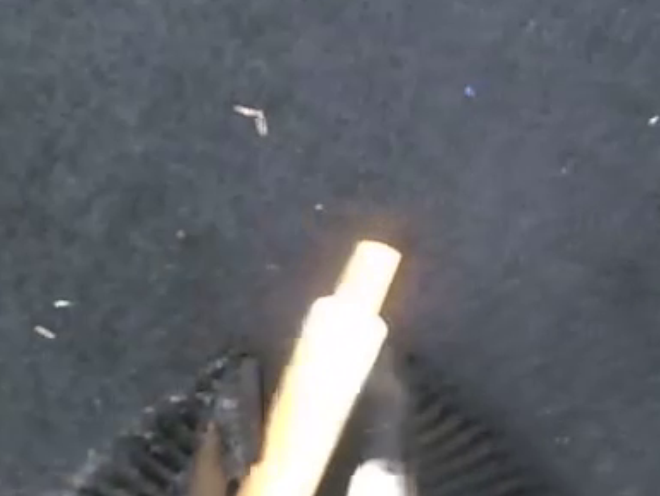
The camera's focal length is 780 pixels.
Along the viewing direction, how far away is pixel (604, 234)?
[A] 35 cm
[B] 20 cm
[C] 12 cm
C
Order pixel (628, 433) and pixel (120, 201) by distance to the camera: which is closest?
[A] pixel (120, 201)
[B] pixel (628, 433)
A
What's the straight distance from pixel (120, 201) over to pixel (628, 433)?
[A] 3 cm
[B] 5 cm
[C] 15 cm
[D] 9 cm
D
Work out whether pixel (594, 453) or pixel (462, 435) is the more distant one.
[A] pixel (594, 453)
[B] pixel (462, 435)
A
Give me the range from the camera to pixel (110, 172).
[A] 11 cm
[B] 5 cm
A
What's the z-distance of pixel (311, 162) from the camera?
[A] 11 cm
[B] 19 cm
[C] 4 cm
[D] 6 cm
A
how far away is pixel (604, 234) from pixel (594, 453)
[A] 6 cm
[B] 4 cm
B
